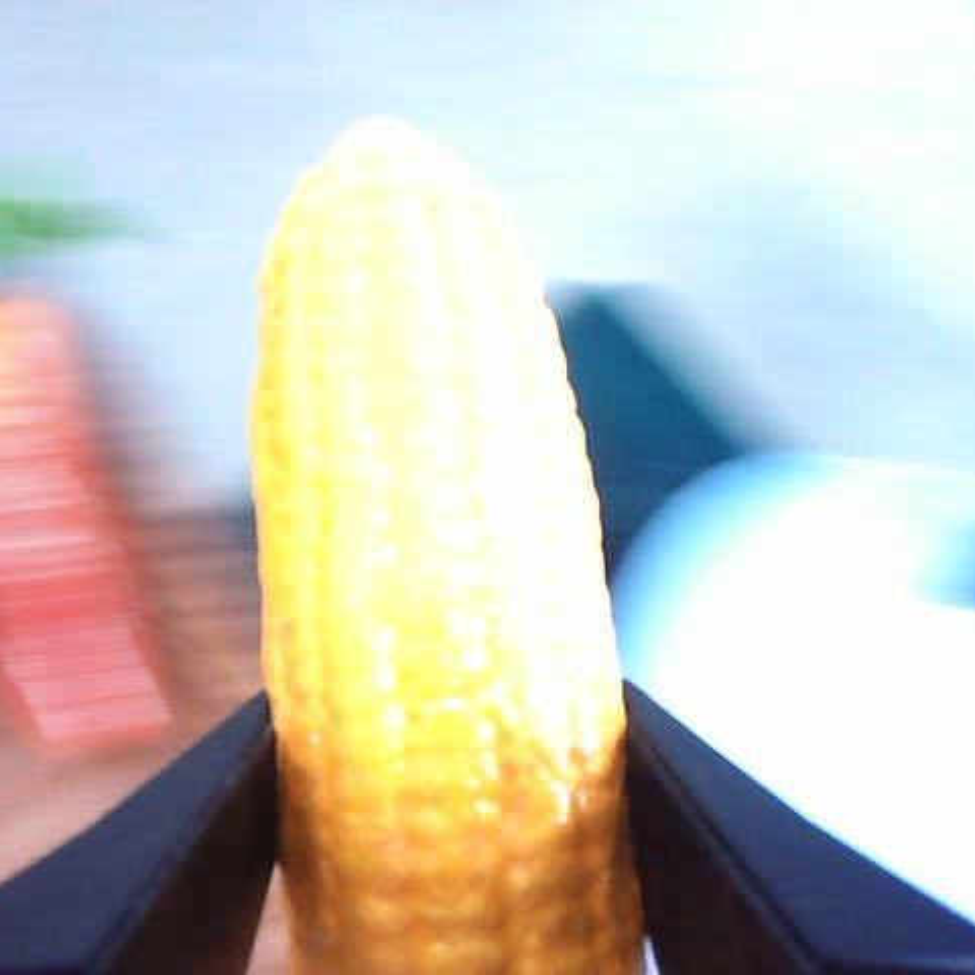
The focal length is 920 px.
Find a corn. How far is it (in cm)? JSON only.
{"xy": [433, 592], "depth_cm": 9.1}
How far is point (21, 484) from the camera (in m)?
0.272
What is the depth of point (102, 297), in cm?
37.0
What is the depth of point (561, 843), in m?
0.091
